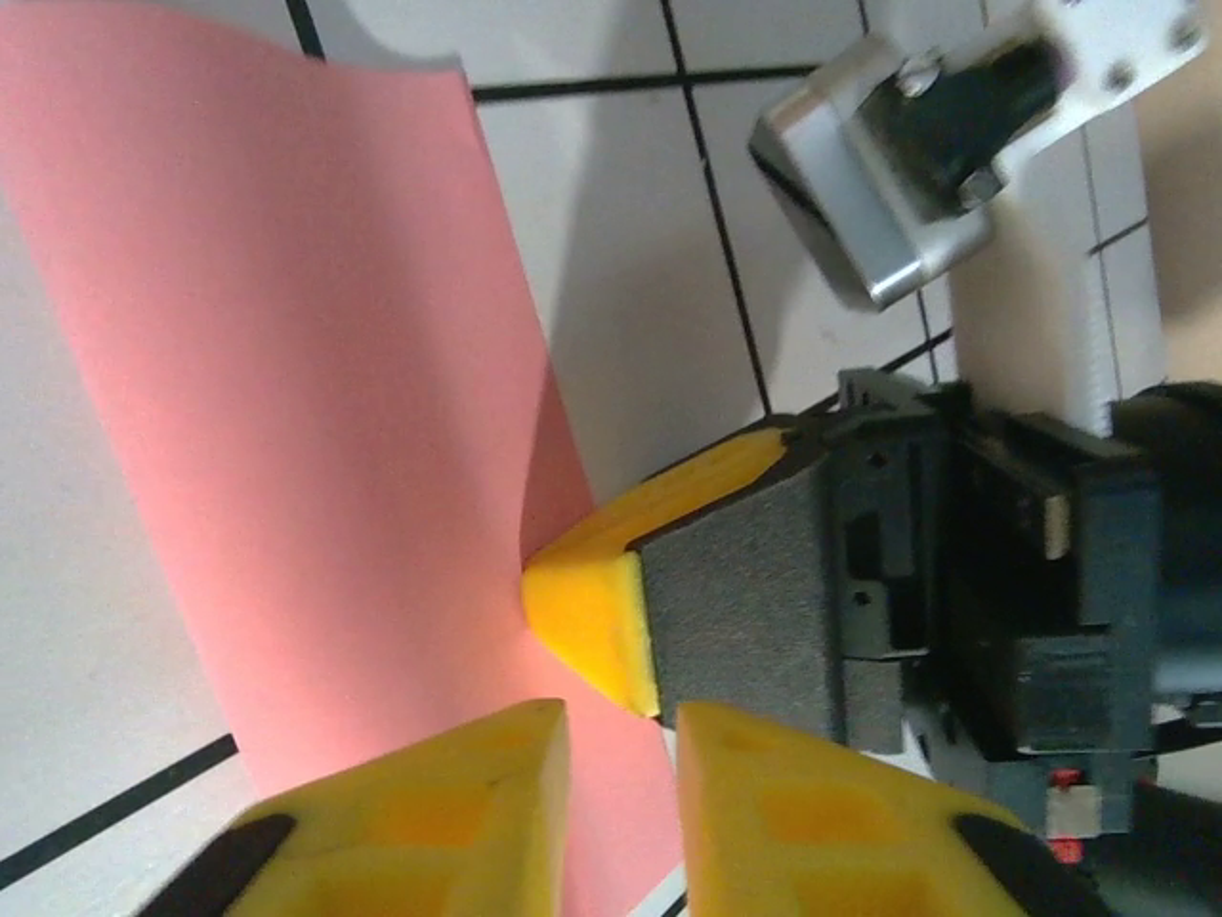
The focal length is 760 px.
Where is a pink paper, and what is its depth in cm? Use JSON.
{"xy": [270, 237], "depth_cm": 13.2}
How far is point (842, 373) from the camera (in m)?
0.19
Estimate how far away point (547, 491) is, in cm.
16.9
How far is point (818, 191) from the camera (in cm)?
12.8
